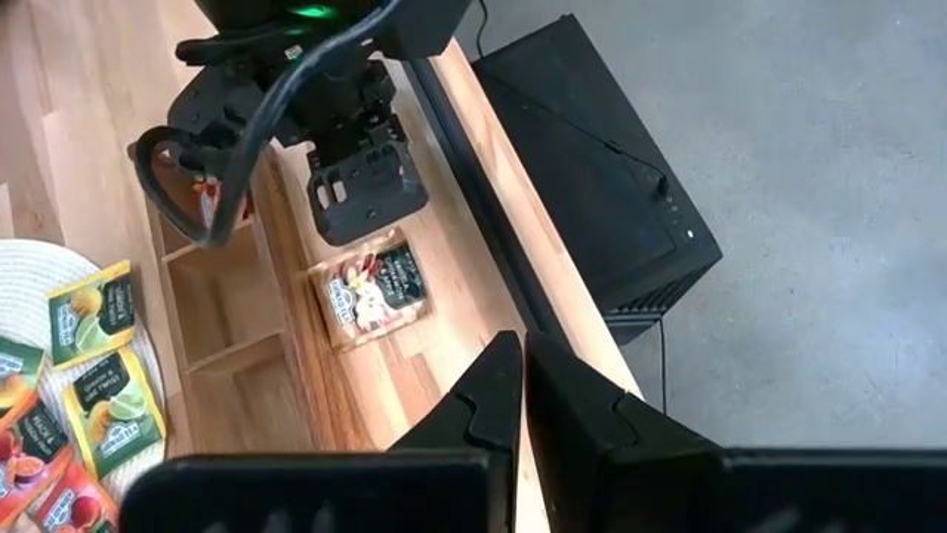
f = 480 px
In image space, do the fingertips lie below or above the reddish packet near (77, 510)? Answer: above
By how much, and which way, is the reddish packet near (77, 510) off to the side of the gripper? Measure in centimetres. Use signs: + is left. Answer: 29.3
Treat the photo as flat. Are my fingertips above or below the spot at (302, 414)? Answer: above
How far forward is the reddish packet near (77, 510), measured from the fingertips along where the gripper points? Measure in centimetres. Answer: 15.4
